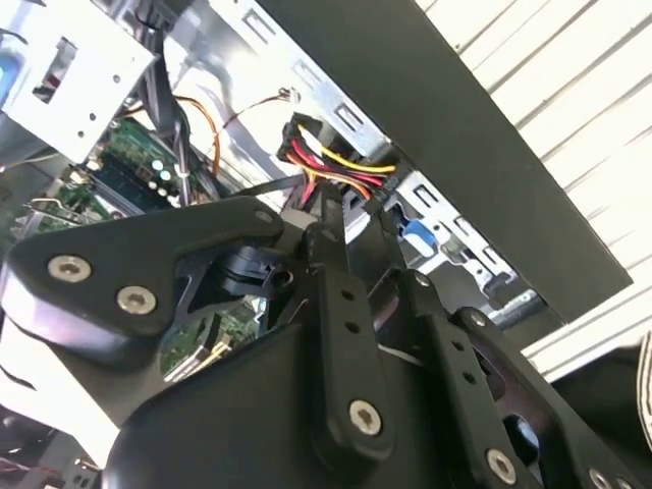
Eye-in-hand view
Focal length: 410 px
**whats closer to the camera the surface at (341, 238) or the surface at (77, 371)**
surface at (77, 371)

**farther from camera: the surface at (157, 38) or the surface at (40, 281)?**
surface at (157, 38)

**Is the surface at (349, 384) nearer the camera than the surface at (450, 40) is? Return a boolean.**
true

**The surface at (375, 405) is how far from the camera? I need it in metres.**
0.066

